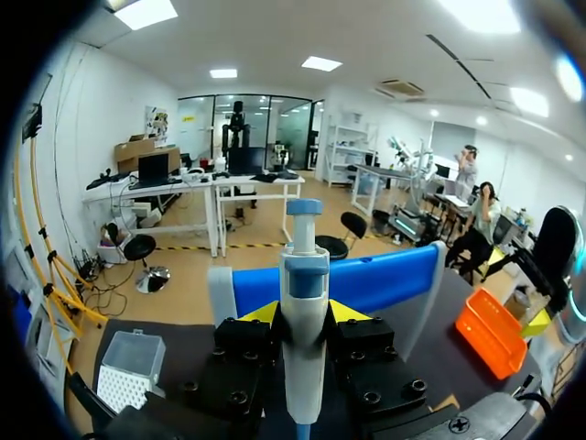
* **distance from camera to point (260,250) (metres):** 2.0
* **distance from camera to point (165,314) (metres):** 1.1
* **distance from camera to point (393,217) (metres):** 2.7
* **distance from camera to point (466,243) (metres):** 1.7
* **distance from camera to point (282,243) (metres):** 2.1
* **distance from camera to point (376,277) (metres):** 0.2
